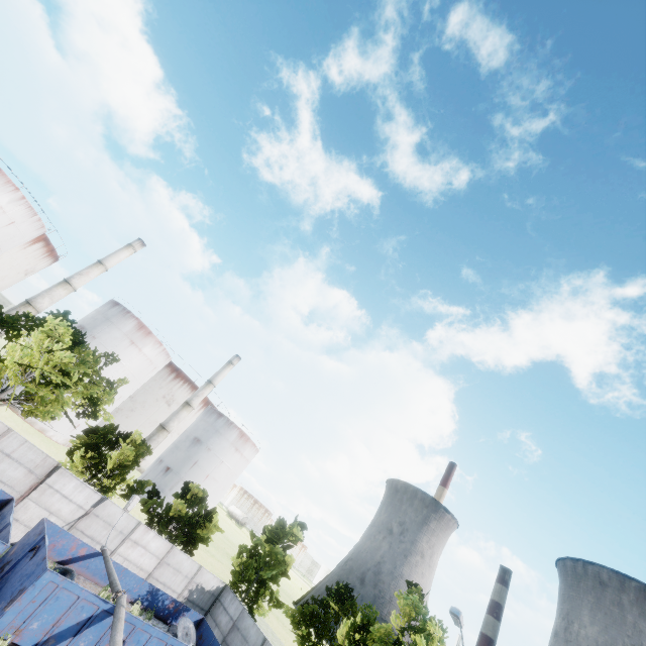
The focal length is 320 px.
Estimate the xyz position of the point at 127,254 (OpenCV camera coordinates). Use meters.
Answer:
(-28.74, -10.03, 47.53)

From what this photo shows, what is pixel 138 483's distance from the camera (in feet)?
72.9

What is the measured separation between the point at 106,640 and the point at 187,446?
44552mm

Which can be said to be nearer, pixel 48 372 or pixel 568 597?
pixel 48 372

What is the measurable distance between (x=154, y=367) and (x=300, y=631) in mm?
39239

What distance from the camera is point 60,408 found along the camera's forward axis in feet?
67.3

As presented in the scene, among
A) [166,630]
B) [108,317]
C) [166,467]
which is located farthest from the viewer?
[166,467]

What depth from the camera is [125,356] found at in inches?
1789

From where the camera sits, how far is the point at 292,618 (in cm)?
2456

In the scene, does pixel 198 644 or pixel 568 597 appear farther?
pixel 568 597

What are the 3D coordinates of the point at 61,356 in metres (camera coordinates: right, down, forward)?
(-15.42, 1.99, 19.02)

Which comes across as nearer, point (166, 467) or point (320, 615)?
point (320, 615)

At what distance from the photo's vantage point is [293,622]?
78.6 ft

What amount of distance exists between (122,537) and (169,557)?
11.8 ft

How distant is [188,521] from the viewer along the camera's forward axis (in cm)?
2566

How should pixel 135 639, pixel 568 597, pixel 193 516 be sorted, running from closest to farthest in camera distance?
pixel 135 639
pixel 193 516
pixel 568 597

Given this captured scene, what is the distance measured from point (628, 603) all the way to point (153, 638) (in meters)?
91.9

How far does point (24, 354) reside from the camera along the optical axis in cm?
1922

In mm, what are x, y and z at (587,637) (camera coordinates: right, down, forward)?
(51193, 60749, 62406)

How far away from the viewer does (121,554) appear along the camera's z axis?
19516 mm

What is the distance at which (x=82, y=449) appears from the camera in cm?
1912

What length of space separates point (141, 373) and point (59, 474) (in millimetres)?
33090

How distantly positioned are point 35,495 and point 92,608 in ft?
24.7
